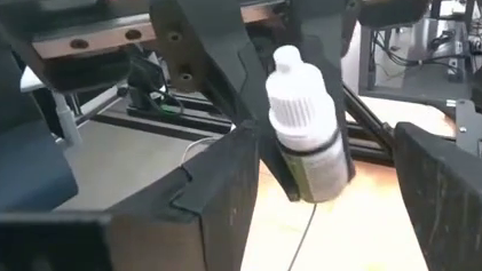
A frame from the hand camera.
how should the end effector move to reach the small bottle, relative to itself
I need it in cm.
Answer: Left by 0.8cm, up by 1.2cm, back by 1.0cm.
